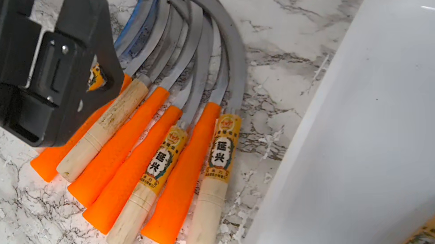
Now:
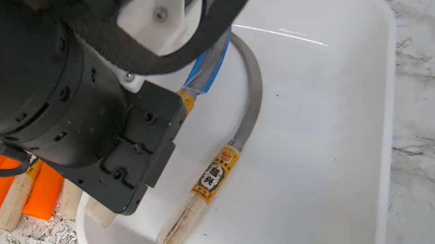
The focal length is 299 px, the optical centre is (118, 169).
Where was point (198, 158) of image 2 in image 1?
[387, 211]
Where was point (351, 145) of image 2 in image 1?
out of view
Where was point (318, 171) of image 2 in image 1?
out of view
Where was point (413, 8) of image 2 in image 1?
out of view
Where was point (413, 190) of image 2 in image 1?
out of view
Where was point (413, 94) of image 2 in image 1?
out of view
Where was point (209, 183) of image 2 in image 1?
out of view
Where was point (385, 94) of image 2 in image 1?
out of view
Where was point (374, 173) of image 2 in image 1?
out of view
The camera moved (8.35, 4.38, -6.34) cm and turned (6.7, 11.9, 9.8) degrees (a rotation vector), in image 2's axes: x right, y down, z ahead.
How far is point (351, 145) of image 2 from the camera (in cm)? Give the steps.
In image 1: out of view, so can't triangulate
Depth ~ 32.1 cm
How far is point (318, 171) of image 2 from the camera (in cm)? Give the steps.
In image 1: out of view, so can't triangulate
Depth ~ 32.7 cm
